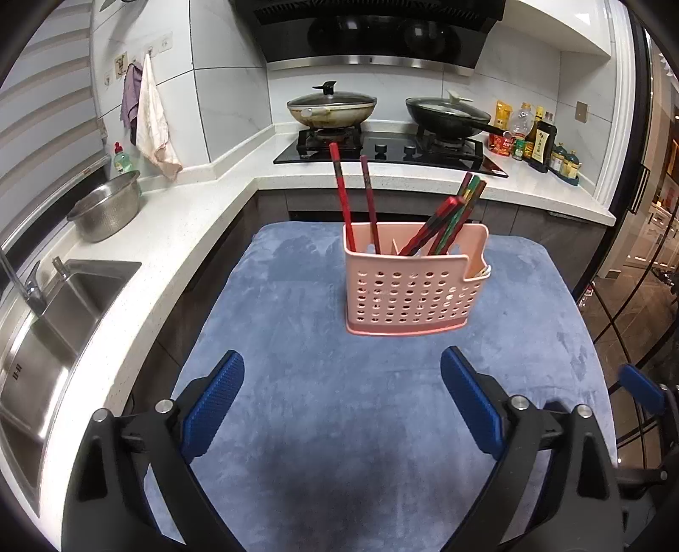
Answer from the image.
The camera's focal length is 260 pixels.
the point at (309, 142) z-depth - 836 mm
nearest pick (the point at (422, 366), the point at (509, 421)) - The point at (509, 421)
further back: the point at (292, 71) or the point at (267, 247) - The point at (292, 71)
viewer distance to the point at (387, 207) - 708 mm
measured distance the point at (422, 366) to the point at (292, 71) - 1221 mm
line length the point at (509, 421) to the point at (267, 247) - 505 mm
